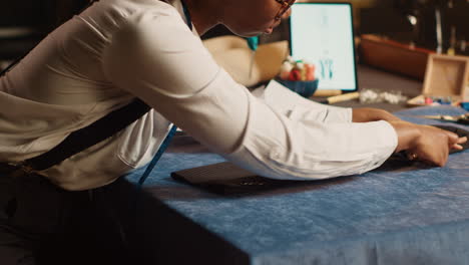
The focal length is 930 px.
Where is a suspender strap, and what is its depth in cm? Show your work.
Position in the image: (89, 136)
Edge pixels: (28, 168), (146, 104)
Size in the image = √((146 - 28)² + (168 - 104)²) = 134 px
Real size ≈ 29.2 cm
Distance = focal length · real size / size in the image = 930 · 29.2 / 134 = 202.7 cm
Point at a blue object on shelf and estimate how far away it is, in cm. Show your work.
Position in the image: (301, 86)
Edge pixels: (276, 80), (317, 88)
Size in the image = √((317 - 276)² + (88 - 80)²) = 42 px
Real size ≈ 12.7 cm
Distance = focal length · real size / size in the image = 930 · 12.7 / 42 = 281.2 cm
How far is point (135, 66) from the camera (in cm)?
189.3
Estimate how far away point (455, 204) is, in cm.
194.7
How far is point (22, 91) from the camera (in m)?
2.020
